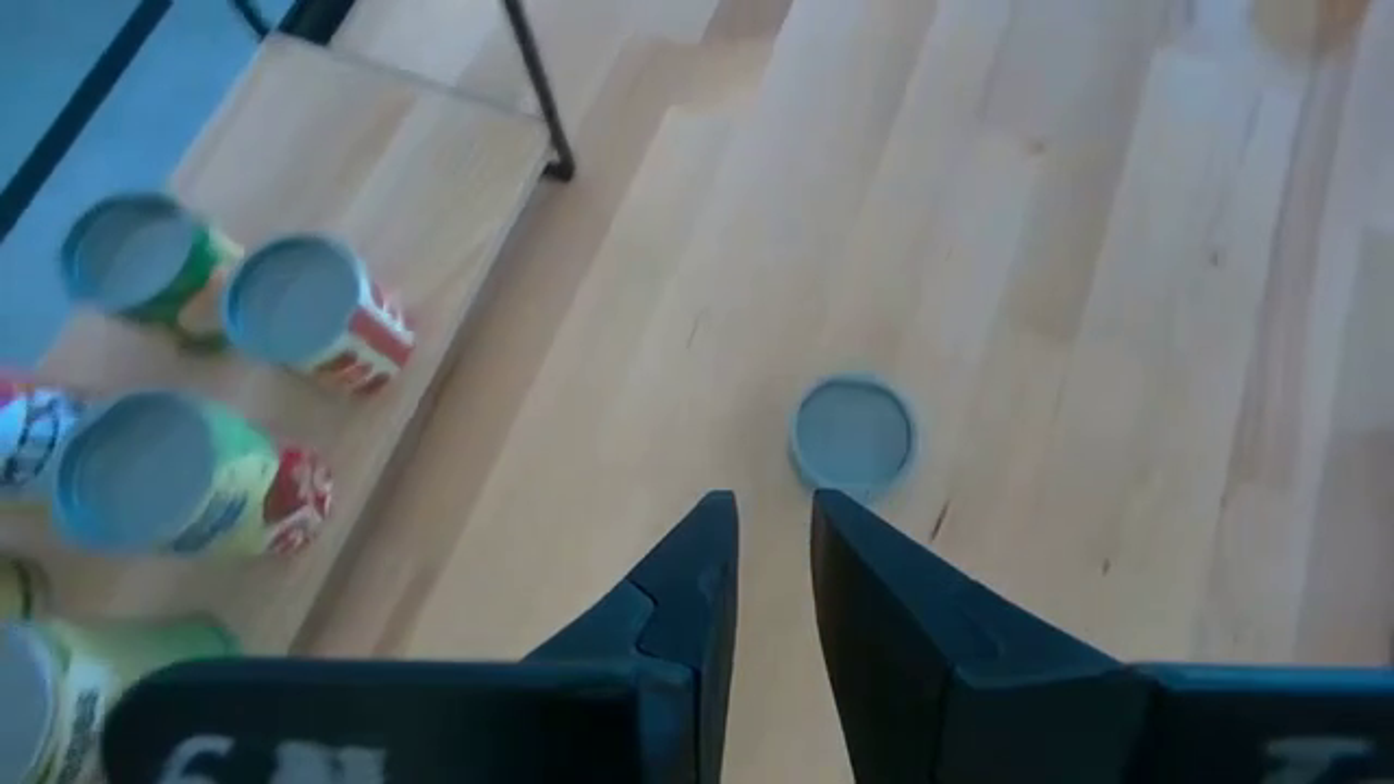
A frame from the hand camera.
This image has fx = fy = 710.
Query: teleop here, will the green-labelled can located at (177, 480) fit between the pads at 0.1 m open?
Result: yep
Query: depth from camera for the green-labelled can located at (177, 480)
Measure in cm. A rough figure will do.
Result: around 27 cm
